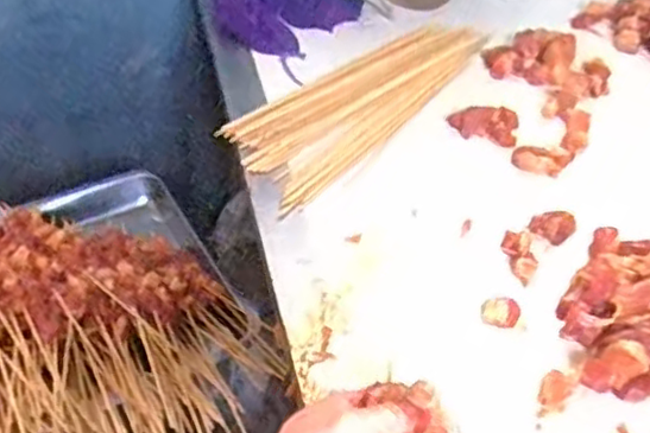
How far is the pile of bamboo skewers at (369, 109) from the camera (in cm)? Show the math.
Opposite edges: (241, 163), (486, 41)
Actual size: about 25.1 cm
Size in pixels = sqrt((486 - 241)^2 + (163 - 41)^2) = 274 px
Focal length: about 760 px
Distance from the camera = focal length * actual size / size in pixels = 760 * 25.1 / 274 = 69.6 cm
